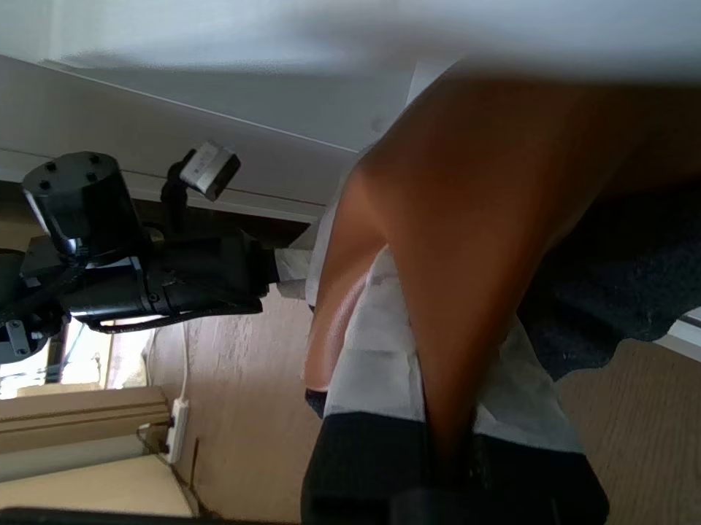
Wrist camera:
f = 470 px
The point at <7, 476> is how far from the camera? Roughly is fine.

About 1.3 m from the camera.

depth of the point at <154, 424>
Roughly is fine.

Around 1.5 m.

Estimate the distance between the camera and the point at <98, 408>. Roughly is fine.

I'd say 1.4 m.

Could you estimate how far the point at <112, 401> is from the camera? Roughly is fine.

1.4 m, roughly.

Quick check: how far is the point at <162, 413> from the point at <85, 423>? Roughly is fine.

I'd say 0.2 m.

The point at <98, 424>: more than 0.7 m from the lens or not?

Yes.

depth of the point at <162, 413>
Roughly is fine.

I'd say 1.5 m.

distance from camera to the point at <85, 423>? Roughly is fine.

I'd estimate 1.4 m.

